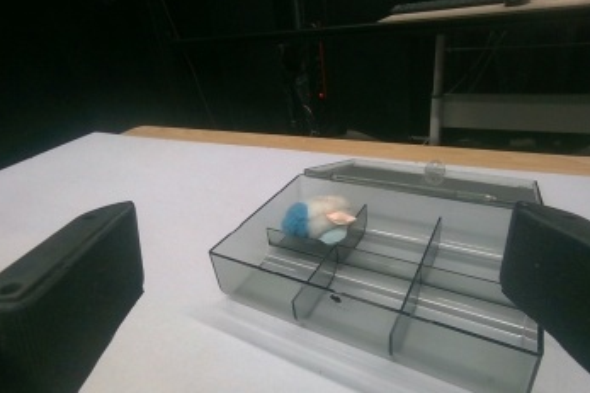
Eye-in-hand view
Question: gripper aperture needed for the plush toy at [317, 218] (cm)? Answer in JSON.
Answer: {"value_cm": 3.2}

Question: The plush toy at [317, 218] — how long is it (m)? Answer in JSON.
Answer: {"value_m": 0.053}

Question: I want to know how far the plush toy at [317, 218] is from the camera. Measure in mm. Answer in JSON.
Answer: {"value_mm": 263}

